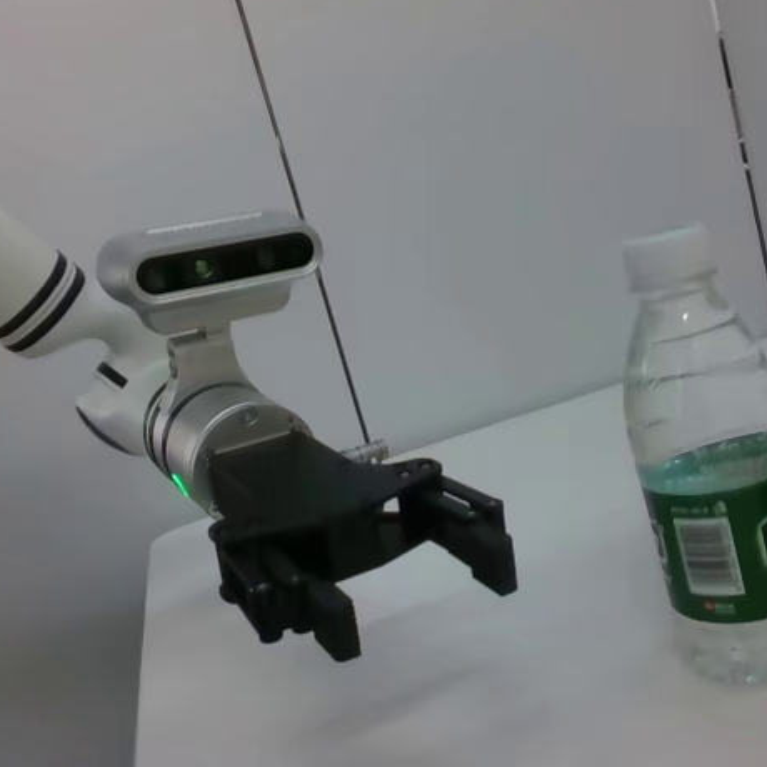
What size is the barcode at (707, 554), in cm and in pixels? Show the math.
True size ≈ 3.0 cm
Endpoints: (700, 519), (717, 595)
Apparent size = √((717 − 700)² + (595 − 519)²) = 78 px
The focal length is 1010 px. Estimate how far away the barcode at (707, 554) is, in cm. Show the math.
Distance = focal length × true size / apparent size = 1010 × 3.0 / 78 = 38.8 cm
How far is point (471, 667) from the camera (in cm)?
46.6
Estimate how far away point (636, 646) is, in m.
0.45
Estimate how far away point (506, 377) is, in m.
0.90
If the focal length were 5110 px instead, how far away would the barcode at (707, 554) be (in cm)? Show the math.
Distance = focal length × true size / apparent size = 5110 × 3.0 / 78 = 196.5 cm
